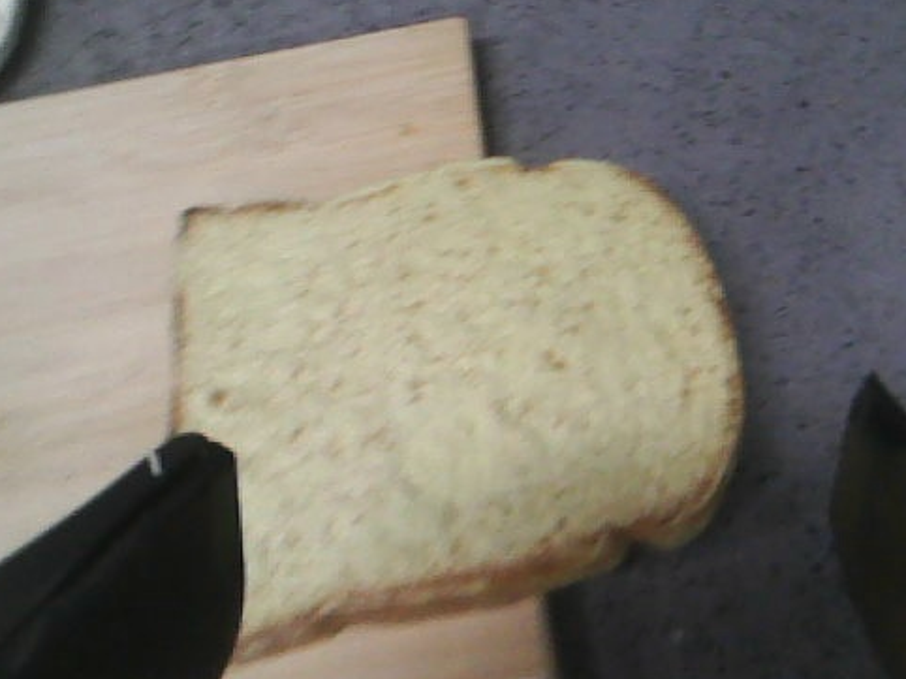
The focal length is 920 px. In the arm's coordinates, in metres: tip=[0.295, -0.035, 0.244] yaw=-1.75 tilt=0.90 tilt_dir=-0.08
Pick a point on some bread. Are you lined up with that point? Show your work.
Bread: at (467, 369)
Spot straight below the gripper: (606, 644)
Offset right in the image ≈ -0.028 m
Offset up in the image ≈ 0.061 m
Image right, in the arm's axes = (cos(yaw), sin(yaw)) = (cos(-1.75), sin(-1.75)) = (-0.178, -0.984)
Image up, in the arm's axes = (-sin(yaw), cos(yaw)) = (0.984, -0.178)
Move = offset right · image right + offset up · image up = -0.028 · (-0.178, -0.984) + 0.061 · (0.984, -0.178) = (0.065, 0.017) m
Goal = tip + move = (0.295, -0.035) + (0.065, 0.017) = (0.360, -0.018) m
Length of the move = √(0.065² + 0.017²) = 0.067 m
Lined up (within 0.02 m)? 0.067 ≥ 0.02, so no
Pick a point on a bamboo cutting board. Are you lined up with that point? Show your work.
Bamboo cutting board: at (53, 196)
Spot straight below the gripper: (606, 644)
Offset right in the image ≈ -0.164 m
Offset up in the image ≈ 0.134 m
Image right, in the arm's axes = (cos(yaw), sin(yaw)) = (cos(-1.75), sin(-1.75)) = (-0.178, -0.984)
Image up, in the arm's axes = (-sin(yaw), cos(yaw)) = (0.984, -0.178)
Move = offset right · image right + offset up · image up = -0.164 · (-0.178, -0.984) + 0.134 · (0.984, -0.178) = (0.161, 0.138) m
Goal = tip + move = (0.295, -0.035) + (0.161, 0.138) = (0.456, 0.103) m
Length of the move = √(0.161² + 0.138²) = 0.212 m
Lined up (within 0.02 m)? 0.212 ≥ 0.02, so no
